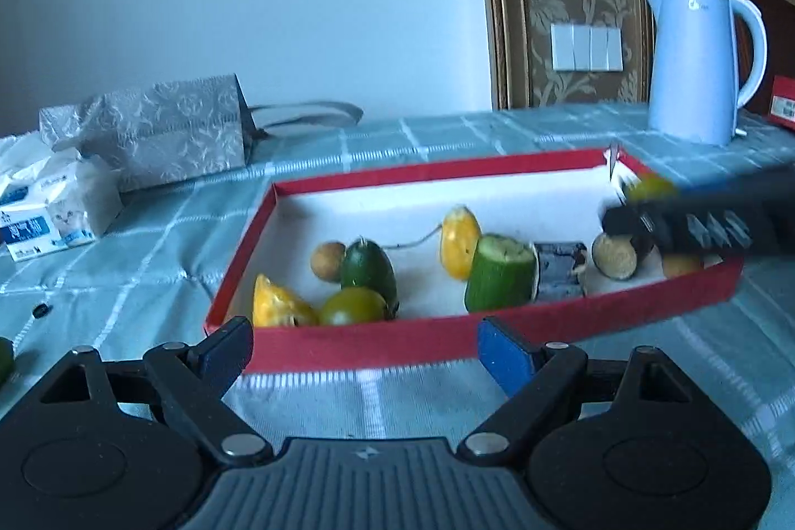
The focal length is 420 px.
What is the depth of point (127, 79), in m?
0.689
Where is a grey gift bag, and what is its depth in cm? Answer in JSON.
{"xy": [155, 134], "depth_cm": 46.0}
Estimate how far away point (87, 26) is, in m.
0.630
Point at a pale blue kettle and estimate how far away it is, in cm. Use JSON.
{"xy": [696, 97], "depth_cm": 42.8}
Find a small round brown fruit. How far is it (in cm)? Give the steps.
Pixel: (325, 260)
Edge pixels: (322, 280), (330, 241)
Apparent span = sqrt((330 - 322)^2 + (280 - 241)^2) = 40 px
Physical span: about 2.4 cm
Depth = focal length * physical span / apparent span = 420 * 2.4 / 40 = 25.2 cm
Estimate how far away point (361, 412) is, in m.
0.175
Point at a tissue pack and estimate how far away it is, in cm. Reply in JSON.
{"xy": [51, 200], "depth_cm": 33.2}
